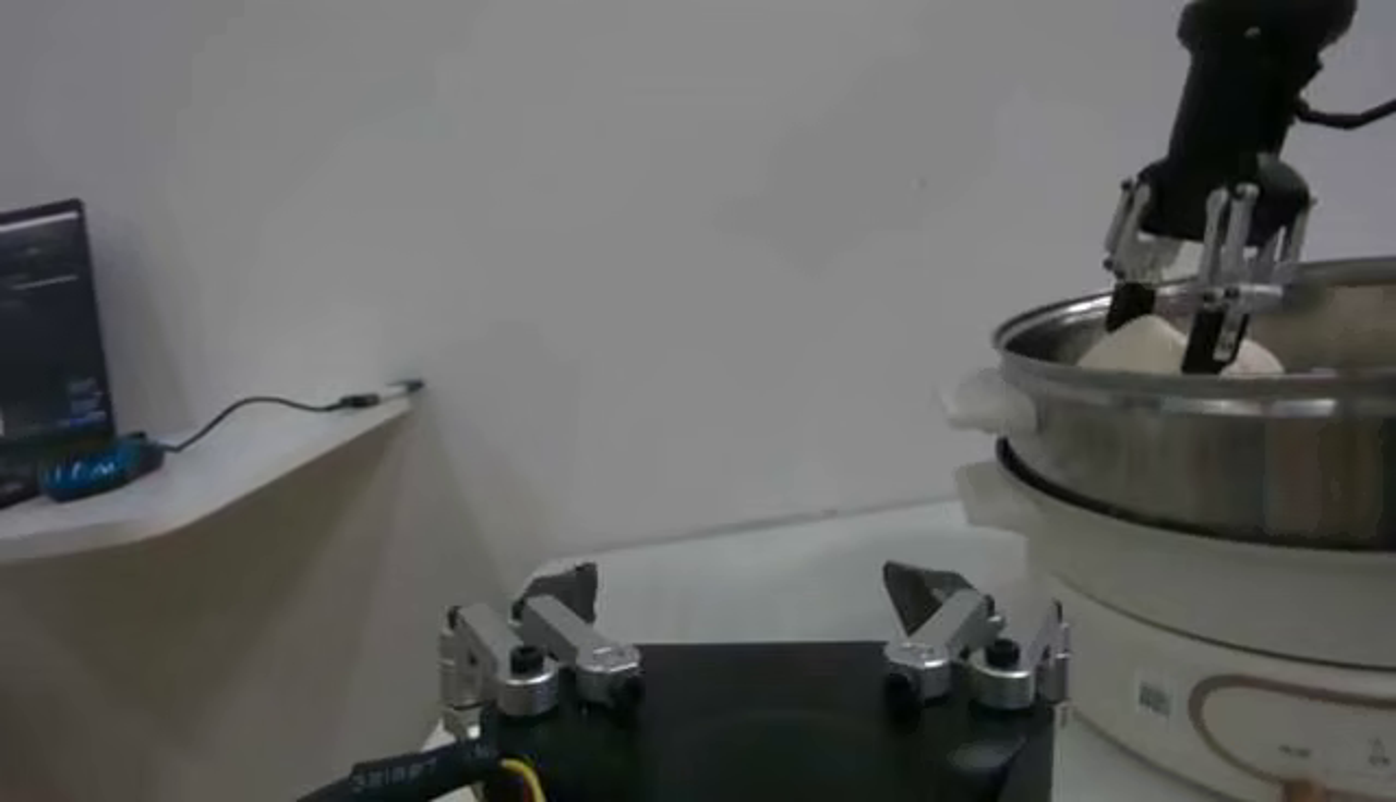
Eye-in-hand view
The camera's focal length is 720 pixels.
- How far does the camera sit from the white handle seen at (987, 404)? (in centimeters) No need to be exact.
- 39 cm.
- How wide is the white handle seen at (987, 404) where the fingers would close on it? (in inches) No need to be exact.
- 2 in.
